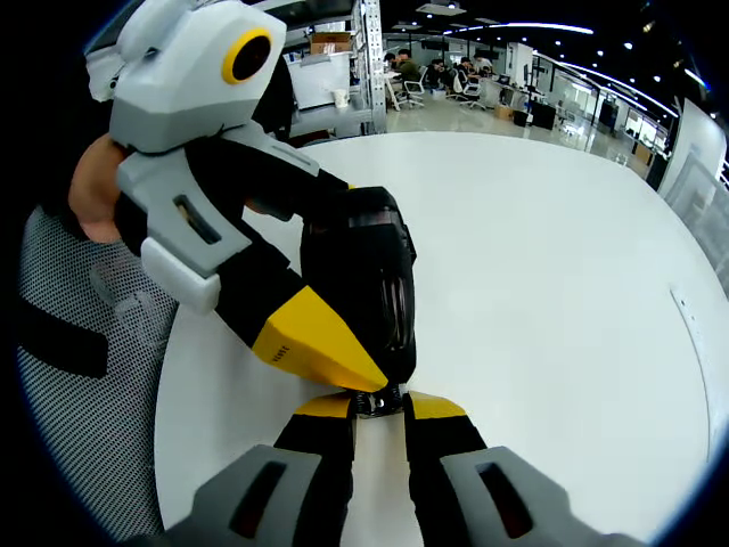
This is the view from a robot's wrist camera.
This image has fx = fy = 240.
[INFO] distance between the spot at pixel <198, 120> and the spot at pixel <507, 163> (inches): 16
[INFO] the spot at pixel <220, 321> depth from viewpoint (inches): 7
[INFO] camera depth of the spot at pixel <489, 123> (inches): 109
[INFO] further back: the spot at pixel <507, 163> or the spot at pixel <198, 120>: spot at pixel <507, 163>
